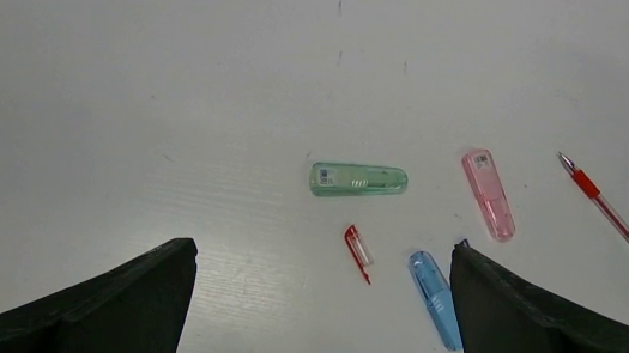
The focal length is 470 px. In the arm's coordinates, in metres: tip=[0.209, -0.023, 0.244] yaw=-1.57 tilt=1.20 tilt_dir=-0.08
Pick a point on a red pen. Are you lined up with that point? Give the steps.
Red pen: pixel (587, 187)
Going straight down, the gripper lands at: (273, 310)
Offset right in the picture ≈ 0.289 m
Offset up in the picture ≈ 0.118 m
Picture right, in the arm's axes = (cos(yaw), sin(yaw)) = (cos(-1.57), sin(-1.57)) = (0.001, -1.000)
Picture up, in the arm's axes = (-sin(yaw), cos(yaw)) = (1.000, 0.001)
Move = offset right × picture right + offset up × picture up = 0.289 × (0.001, -1.000) + 0.118 × (1.000, 0.001) = (0.118, -0.289) m
New position = tip + move = (0.209, -0.023) + (0.118, -0.289) = (0.327, -0.312) m
Length of the move = √(0.118² + (-0.289)²) = 0.312 m
Lined up (within 0.02 m)? 0.312 ≥ 0.02, so no
